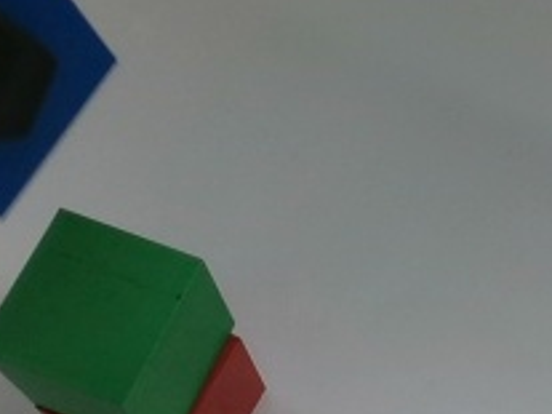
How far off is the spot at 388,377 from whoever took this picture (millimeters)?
Around 427 millimeters
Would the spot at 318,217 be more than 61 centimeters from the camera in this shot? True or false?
False
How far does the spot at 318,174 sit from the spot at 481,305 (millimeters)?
Around 84 millimeters
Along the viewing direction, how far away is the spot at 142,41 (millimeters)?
Around 515 millimeters
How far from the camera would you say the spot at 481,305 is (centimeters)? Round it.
Around 44 centimeters
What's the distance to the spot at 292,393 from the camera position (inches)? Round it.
Around 17 inches
